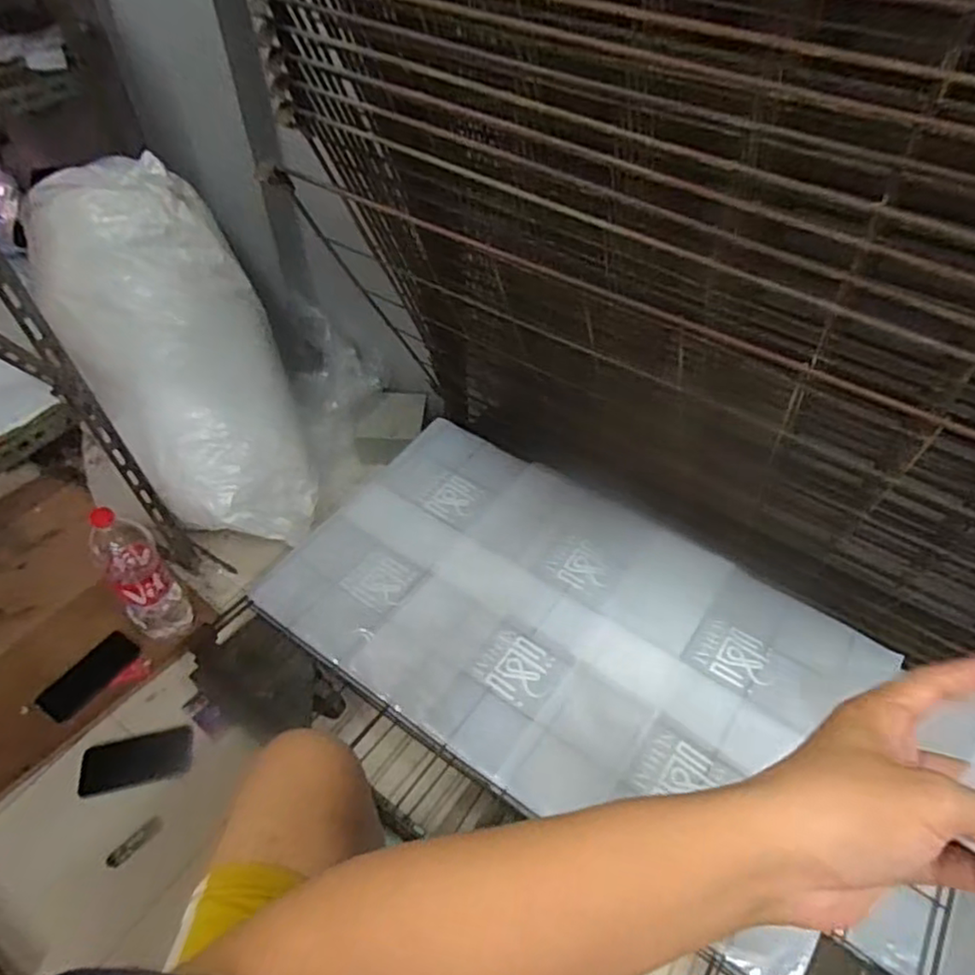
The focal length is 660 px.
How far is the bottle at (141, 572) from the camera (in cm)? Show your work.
Edges: (101, 506), (175, 638)
Physical span across the line of sight ≈ 24.8 cm
Span in the image = √((175 − 101)² + (638 − 506)²) = 151 px
Depth = focal length × physical span / span in the image = 660 × 24.8 / 151 = 108.4 cm
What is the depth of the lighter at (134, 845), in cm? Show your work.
Edges: (107, 867), (161, 819)
Physical span across the line of sight ≈ 10.9 cm
Span in the image = √((161 − 107)² + (867 − 819)²) = 72 px
Depth = focal length × physical span / span in the image = 660 × 10.9 / 72 = 99.9 cm
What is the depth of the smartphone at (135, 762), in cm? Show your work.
Edges: (79, 774), (192, 748)
Physical span across the line of sight ≈ 19.1 cm
Span in the image = √((192 − 79)² + (774 − 748)²) = 116 px
Depth = focal length × physical span / span in the image = 660 × 19.1 / 116 = 108.7 cm
